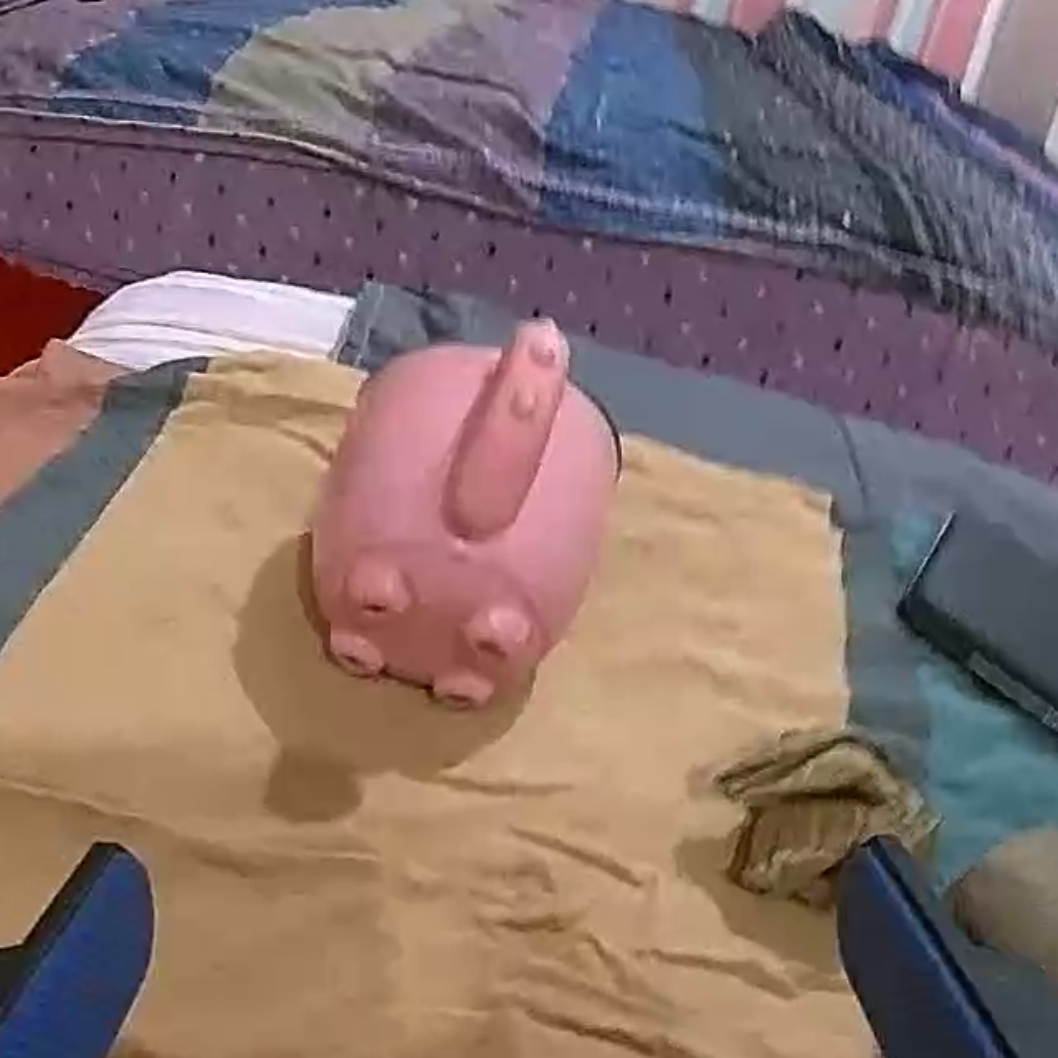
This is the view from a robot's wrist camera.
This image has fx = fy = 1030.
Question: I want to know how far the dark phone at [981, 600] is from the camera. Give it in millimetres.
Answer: 320

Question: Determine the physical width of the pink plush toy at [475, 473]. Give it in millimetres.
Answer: 69

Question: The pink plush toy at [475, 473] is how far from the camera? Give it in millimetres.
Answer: 225

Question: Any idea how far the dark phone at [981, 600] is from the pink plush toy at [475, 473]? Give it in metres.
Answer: 0.197

